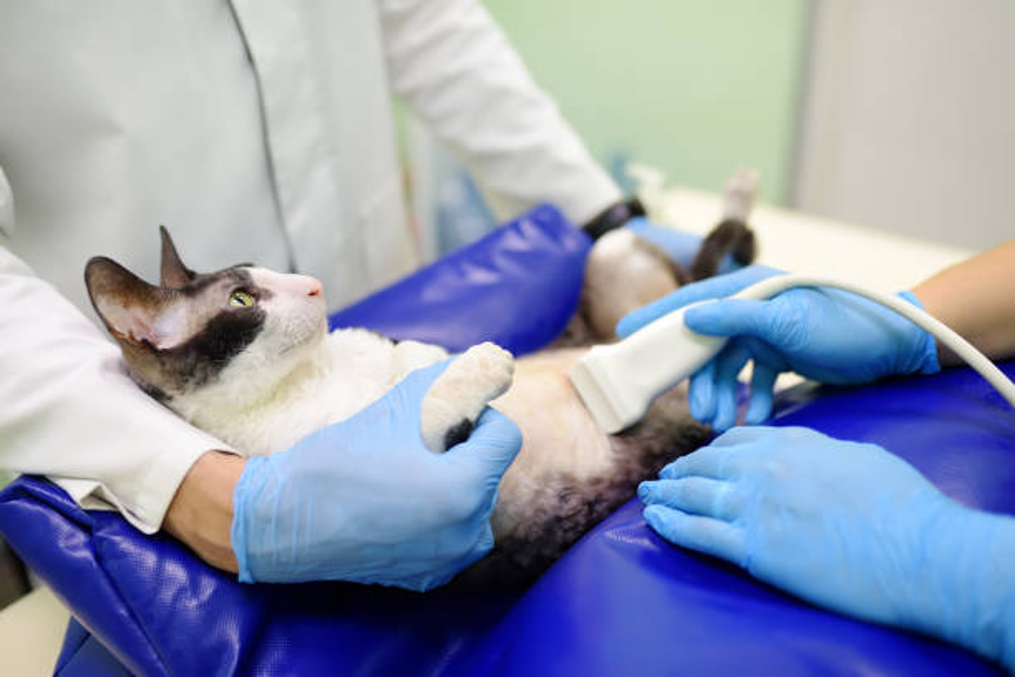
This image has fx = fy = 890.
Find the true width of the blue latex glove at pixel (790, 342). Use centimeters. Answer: 8.5 centimeters
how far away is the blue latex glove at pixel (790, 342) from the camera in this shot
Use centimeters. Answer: 49.7 centimeters
